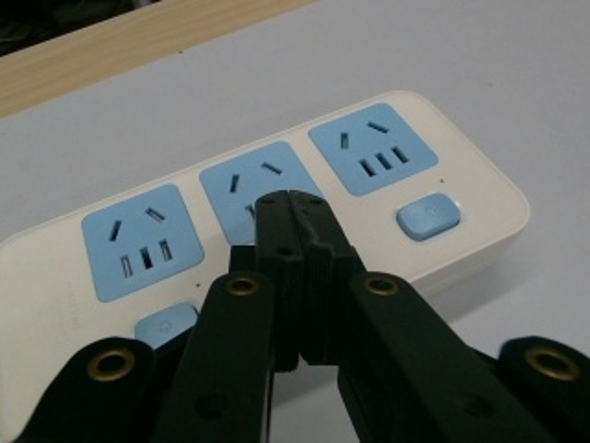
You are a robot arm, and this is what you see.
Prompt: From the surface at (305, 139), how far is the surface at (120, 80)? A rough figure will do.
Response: Around 0.13 metres.

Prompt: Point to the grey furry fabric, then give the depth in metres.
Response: I can't find the grey furry fabric in this picture.

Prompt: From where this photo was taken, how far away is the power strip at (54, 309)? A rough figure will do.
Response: Around 0.11 metres.

